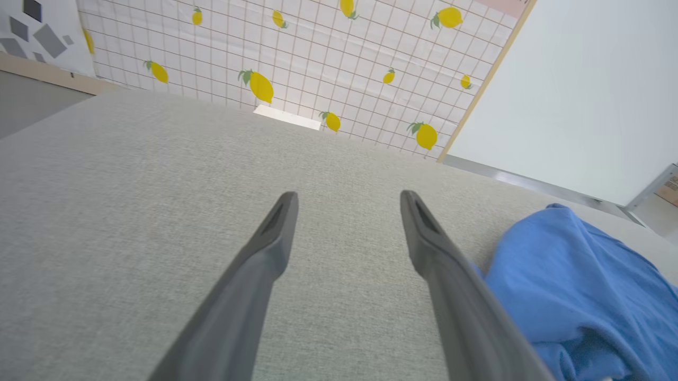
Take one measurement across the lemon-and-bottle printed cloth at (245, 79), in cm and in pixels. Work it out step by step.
Physical size ≈ 125.9 cm
Edge pixels: (106, 79), (484, 79)
Size in the image = 484 − 106 = 378 px
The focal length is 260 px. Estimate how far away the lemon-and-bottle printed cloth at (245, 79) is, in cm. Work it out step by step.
Distance = focal length × physical size / size in the image = 260 × 125.9 / 378 = 86.6 cm
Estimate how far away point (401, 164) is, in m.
0.375
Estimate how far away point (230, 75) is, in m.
0.830
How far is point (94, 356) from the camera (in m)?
0.126
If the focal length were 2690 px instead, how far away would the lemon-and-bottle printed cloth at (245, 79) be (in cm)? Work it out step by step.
Distance = focal length × physical size / size in the image = 2690 × 125.9 / 378 = 896.0 cm
